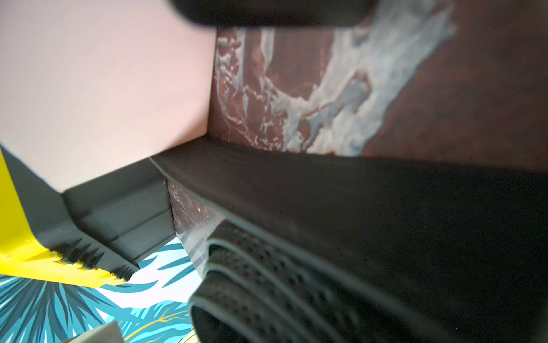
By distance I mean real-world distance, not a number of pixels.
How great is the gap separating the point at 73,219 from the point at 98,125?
217mm

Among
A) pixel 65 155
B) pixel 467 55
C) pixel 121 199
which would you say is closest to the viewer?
pixel 467 55

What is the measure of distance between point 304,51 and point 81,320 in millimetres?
718

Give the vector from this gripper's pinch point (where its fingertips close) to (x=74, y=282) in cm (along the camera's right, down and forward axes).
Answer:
(-31.1, 11.8, 20.9)

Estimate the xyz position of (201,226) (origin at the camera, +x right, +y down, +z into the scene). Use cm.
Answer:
(-8.8, 7.0, 24.8)

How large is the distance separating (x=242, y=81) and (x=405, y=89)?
0.184ft

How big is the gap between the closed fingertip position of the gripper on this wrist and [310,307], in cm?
5.8

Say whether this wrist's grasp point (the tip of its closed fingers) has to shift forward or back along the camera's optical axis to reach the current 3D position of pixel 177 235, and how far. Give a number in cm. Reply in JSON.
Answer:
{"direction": "forward", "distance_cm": 40.9}

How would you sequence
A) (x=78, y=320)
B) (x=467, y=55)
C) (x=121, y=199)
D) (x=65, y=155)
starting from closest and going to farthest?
(x=467, y=55)
(x=65, y=155)
(x=121, y=199)
(x=78, y=320)

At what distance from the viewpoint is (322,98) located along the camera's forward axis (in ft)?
0.179

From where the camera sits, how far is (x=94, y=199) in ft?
0.741

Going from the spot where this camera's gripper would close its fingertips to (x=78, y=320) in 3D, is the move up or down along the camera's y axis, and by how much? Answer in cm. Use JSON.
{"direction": "down", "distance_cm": 28.7}

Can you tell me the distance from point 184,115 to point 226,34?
4.1 cm

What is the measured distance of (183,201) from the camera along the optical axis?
0.874 feet

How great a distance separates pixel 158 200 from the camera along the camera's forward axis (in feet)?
1.035

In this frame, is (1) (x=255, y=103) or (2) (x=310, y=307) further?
(1) (x=255, y=103)

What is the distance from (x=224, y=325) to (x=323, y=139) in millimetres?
64

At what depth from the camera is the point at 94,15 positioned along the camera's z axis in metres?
0.049

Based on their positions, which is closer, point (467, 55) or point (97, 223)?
point (467, 55)

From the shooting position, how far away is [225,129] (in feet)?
0.334

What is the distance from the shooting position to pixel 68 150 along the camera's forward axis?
68 mm

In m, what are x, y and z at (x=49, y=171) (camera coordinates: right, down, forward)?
(-0.079, 0.001, 0.069)

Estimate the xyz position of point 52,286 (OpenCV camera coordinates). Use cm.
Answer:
(-52.6, 26.7, 46.5)

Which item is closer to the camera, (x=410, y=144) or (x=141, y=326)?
(x=410, y=144)

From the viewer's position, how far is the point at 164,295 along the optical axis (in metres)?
0.536

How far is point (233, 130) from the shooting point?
9.7cm

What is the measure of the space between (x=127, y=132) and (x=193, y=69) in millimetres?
36
